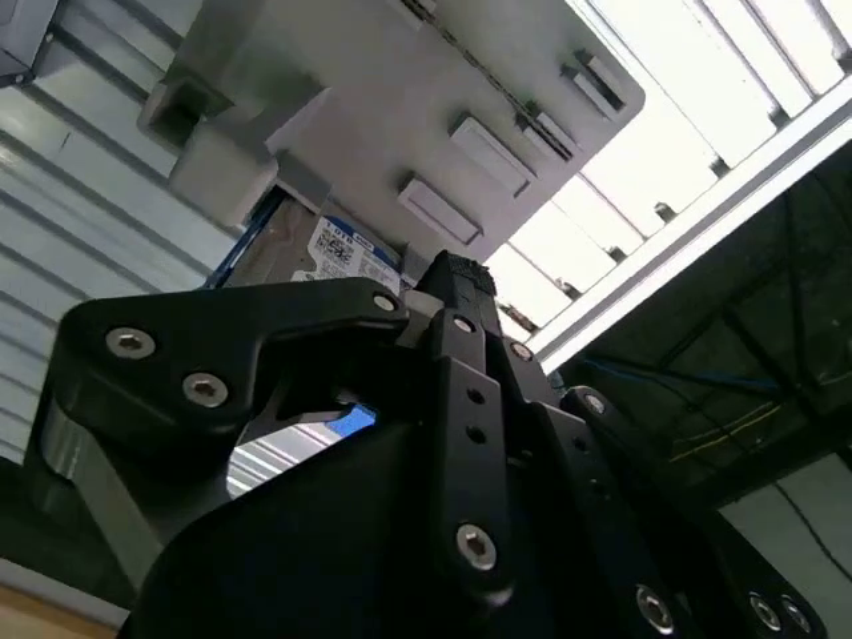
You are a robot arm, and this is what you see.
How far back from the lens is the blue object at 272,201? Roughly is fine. Roughly 29 cm.
